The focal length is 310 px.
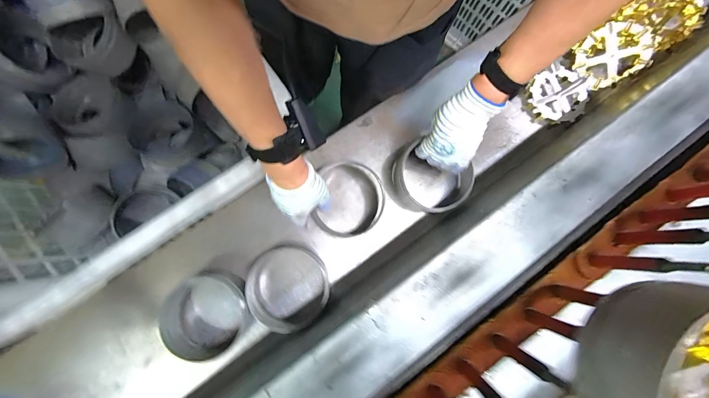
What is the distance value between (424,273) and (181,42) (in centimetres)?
37.1

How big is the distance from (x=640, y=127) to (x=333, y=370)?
22.69 inches

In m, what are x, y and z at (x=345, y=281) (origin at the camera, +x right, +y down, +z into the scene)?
(-0.017, 0.155, 0.580)

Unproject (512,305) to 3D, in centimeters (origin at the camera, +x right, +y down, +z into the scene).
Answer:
(20.2, 13.6, 39.3)

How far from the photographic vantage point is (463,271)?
41.6 cm

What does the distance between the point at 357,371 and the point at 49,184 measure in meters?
0.78

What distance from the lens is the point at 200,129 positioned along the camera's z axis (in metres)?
0.71

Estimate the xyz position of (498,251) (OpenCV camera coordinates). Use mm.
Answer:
(197, 72, 422)

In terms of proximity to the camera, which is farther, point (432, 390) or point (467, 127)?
point (467, 127)

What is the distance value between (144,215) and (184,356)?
0.34 m

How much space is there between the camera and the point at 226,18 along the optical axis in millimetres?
277

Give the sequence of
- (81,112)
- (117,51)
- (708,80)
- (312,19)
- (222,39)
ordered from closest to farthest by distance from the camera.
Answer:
1. (222,39)
2. (312,19)
3. (708,80)
4. (117,51)
5. (81,112)

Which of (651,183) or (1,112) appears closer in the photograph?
(651,183)

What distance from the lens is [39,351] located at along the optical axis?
555 mm

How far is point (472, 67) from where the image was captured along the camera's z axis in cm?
66.0

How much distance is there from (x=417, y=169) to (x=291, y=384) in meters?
0.43

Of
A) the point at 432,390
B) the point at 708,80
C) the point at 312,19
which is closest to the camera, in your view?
the point at 432,390

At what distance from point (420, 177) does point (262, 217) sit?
0.32 m

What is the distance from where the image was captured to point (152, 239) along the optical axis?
0.43 metres

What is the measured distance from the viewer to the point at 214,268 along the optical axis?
0.56m

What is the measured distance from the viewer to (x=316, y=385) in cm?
38.3

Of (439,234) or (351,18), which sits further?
(439,234)

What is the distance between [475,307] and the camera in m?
0.40
